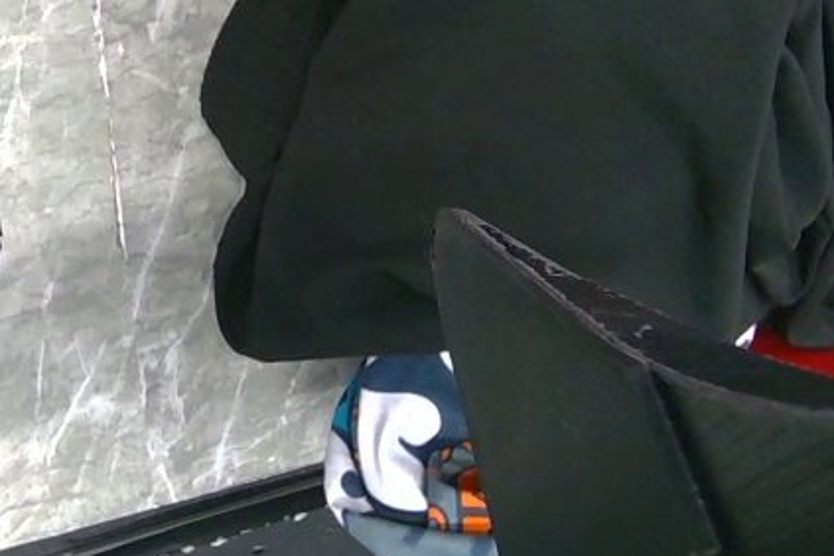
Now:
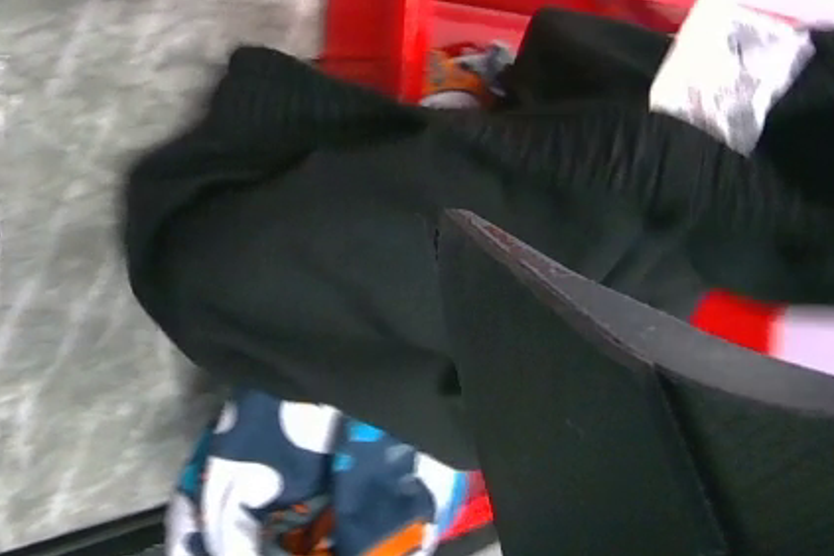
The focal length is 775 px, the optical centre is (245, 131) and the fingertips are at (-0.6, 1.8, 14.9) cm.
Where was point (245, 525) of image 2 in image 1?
[406, 461]
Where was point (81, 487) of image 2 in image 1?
[243, 439]
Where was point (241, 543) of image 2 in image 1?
[403, 480]
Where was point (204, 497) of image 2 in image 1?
[358, 434]
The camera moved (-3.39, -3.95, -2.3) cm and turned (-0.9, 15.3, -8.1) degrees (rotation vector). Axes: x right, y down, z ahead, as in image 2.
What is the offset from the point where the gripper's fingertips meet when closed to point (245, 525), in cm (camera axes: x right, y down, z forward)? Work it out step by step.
Same point in image 1: (406, 461)
Lens distortion: small
Corrected for the turn = (406, 461) rotated by (0.9, -15.3, 8.1) degrees = (151, 448)
Shift in x = 151 - 245 = -94 px
Pixels from centre = 151 - 245 = -94 px
Depth = (focal length * move right - pixels from centre * move ahead) / shift = (775 * (-3.39) - (-94) * (-2.3)) / (-94) = (-2627.25 - 216.2) / (-94) = -2843.45 / (-94) = 30.2 cm
Right of the camera ~ 0.0 cm
Down from the camera ~ 15.5 cm
Offset = (right, down, depth) - fingertips = (0.0, 15.5, 30.2) - (-0.6, 1.8, 14.9) = (0.6, 13.7, 15.3) cm
Would closing now pinch that exact spot? no
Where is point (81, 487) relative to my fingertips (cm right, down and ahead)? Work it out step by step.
Same point in image 1: (243, 439)
Lens distortion: small
Corrected for the turn = (243, 439) rotated by (0.9, -15.3, 8.1) degrees = (-13, 420)
Shift in x = -13 - 81 = -94 px
Pixels from centre = -13 - 245 = -258 px
Depth = (focal length * move right - pixels from centre * move ahead) / shift = (775 * (-3.39) - (-258) * (-2.3)) / (-94) = (-2627.25 - 593.4) / (-94) = -3220.65 / (-94) = 34.3 cm
Right of the camera ~ -7.3 cm
Down from the camera ~ 16.0 cm
Offset = (right, down, depth) - fingertips = (-7.3, 16.0, 34.3) - (-0.6, 1.8, 14.9) = (-6.7, 14.2, 19.4) cm
Would closing now pinch that exact spot? no
